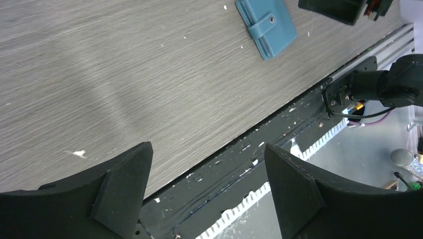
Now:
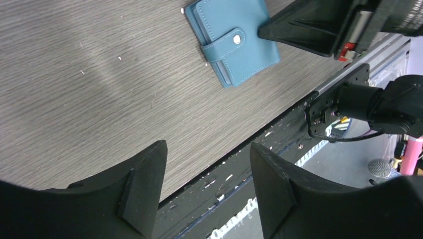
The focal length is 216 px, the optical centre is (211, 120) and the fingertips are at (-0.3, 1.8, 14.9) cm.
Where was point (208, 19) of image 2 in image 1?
[252, 7]
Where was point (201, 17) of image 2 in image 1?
[247, 5]
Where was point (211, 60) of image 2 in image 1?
[255, 37]
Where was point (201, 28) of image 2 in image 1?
[247, 13]
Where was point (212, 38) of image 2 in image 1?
[255, 20]
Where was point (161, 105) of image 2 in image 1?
[210, 74]
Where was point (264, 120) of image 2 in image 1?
[288, 96]
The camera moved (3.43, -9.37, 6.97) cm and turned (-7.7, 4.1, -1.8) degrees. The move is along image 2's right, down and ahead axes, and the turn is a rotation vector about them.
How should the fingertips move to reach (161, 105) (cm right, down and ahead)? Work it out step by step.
Same point in image 1: (210, 74)
Lens distortion: small
Without the rotation = (210, 74) rotated by (7.7, -4.1, 1.8) degrees = (196, 42)
Disparity in y = 42 - 105 = -63 px
Pixels from centre = 42 - 120 = -78 px
Depth = (focal length × move down - pixels from centre × move ahead) / disparity = (216 × (-9.37) - (-78) × 6.97) / (-63) = (-2023.92 - (-543.66)) / (-63) = -1480.26 / (-63) = 23.5 cm
Right of the camera = (x - centre x) × depth / focal length = (161 - 211) × 23.5 / 216 = -5.4 cm
Down from the camera = (y - centre y) × depth / focal length = (105 - 120) × 23.5 / 216 = -1.6 cm
Offset = (right, down, depth) - fingertips = (-5.4, -1.6, 23.5) - (-0.3, 1.8, 14.9) = (-5.1, -3.4, 8.6) cm
Would the fingertips close on that exact spot? no
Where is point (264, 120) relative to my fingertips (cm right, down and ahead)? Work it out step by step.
Same point in image 1: (288, 96)
Lens distortion: small
Without the rotation = (288, 96) rotated by (7.7, -4.1, 1.8) degrees = (274, 69)
Disparity in y = 69 - 120 = -51 px
Pixels from centre = 69 - 120 = -51 px
Depth = (focal length × move down - pixels from centre × move ahead) / disparity = (216 × (-9.37) - (-51) × 6.97) / (-51) = (-2023.92 - (-355.47)) / (-51) = -1668.45 / (-51) = 32.7 cm
Right of the camera = (x - centre x) × depth / focal length = (264 - 211) × 32.7 / 216 = 8.0 cm
Down from the camera = (y - centre y) × depth / focal length = (120 - 120) × 32.7 / 216 = 0.0 cm
Offset = (right, down, depth) - fingertips = (8.0, 0.0, 32.7) - (-0.3, 1.8, 14.9) = (8.3, -1.8, 17.8) cm
Would the fingertips close on that exact spot? no
